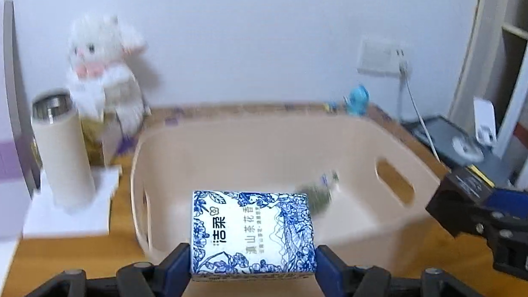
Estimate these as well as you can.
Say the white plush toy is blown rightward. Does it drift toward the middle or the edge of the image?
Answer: the middle
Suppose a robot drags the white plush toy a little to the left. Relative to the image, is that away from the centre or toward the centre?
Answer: away from the centre
